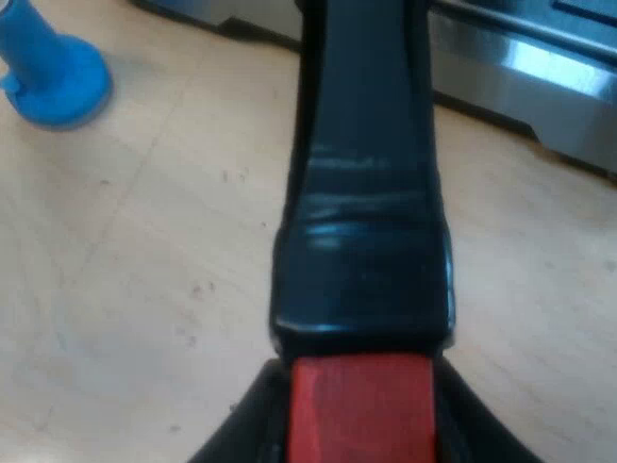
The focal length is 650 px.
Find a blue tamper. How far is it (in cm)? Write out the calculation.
Position in the image: (48, 70)
Opposite edges: (15, 109), (67, 35)
Apparent size = √((67 − 15)² + (109 − 35)²) = 90 px
Real size ≈ 4.7 cm
Depth = focal length × real size / apparent size = 650 × 4.7 / 90 = 33.9 cm
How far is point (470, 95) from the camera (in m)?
0.300
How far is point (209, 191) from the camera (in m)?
0.328
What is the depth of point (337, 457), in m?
0.087
